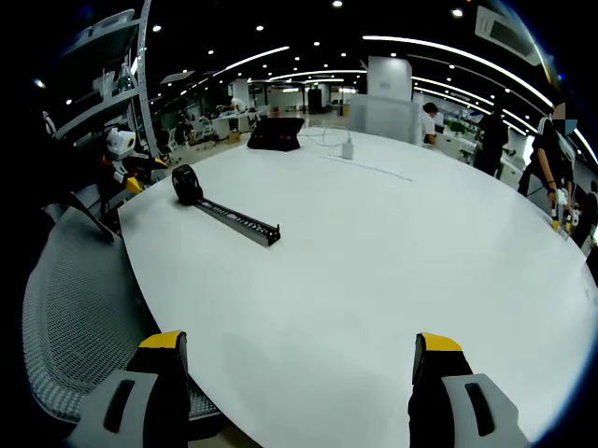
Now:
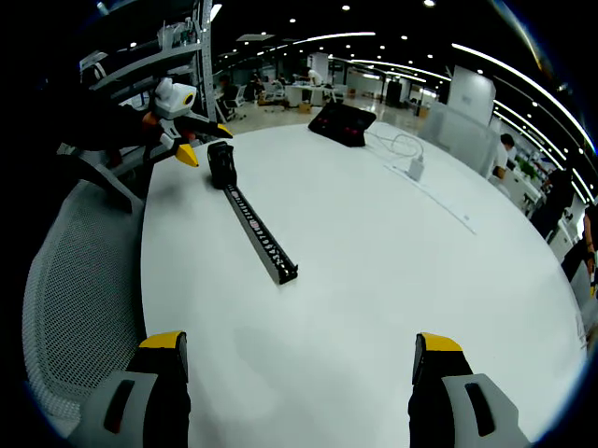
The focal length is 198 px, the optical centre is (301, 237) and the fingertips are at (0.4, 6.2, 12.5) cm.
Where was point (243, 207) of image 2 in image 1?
[216, 209]
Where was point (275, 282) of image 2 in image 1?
[263, 245]
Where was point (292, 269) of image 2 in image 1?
[275, 230]
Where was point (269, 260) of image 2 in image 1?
[254, 232]
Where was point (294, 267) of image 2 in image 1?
[276, 229]
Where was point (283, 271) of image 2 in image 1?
[268, 234]
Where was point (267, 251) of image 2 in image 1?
[250, 228]
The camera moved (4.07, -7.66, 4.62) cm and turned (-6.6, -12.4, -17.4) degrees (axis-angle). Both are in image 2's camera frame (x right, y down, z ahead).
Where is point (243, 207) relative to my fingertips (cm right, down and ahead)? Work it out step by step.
In image 1: (216, 209)
Lens distortion: too large to triangulate
Estimated depth ≈ 31.1 cm
Right of the camera ≈ -9.5 cm
Down from the camera ≈ -4.9 cm
From the fingertips = (right, down, depth) − fingertips = (-9.5, -4.9, 31.1) − (0.4, 6.2, 12.5) = (-9.9, -11.1, 18.6) cm
Would the fingertips close on that exact spot? no
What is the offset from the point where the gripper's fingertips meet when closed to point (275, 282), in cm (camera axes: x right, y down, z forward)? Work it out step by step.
In image 1: (263, 245)
Lens distortion: small
Corrected for the turn = (263, 245) rotated by (6.6, 12.4, 17.4) degrees = (308, 217)
Disparity in y = 217 − 282 = -65 px
Pixels from centre = 217 − 237 = -20 px
Depth = (focal length × move down − pixels from centre × move ahead) ÷ disparity = (198 × (-7.66) − (-20) × 4.62) ÷ (-65) = (-1516.68 − (-92.4)) ÷ (-65) = -1424.28 ÷ (-65) = 21.9 cm
Right of the camera = (x − centre x) × depth ÷ focal length = (275 − 301) × 21.9 ÷ 198 = -2.9 cm
Down from the camera = (y − centre y) × depth ÷ focal length = (282 − 237) × 21.9 ÷ 198 = 5.0 cm
From the fingertips = (right, down, depth) − fingertips = (-2.9, 5.0, 21.9) − (0.4, 6.2, 12.5) = (-3.3, -1.2, 9.4) cm
Would the fingertips close on that exact spot? no
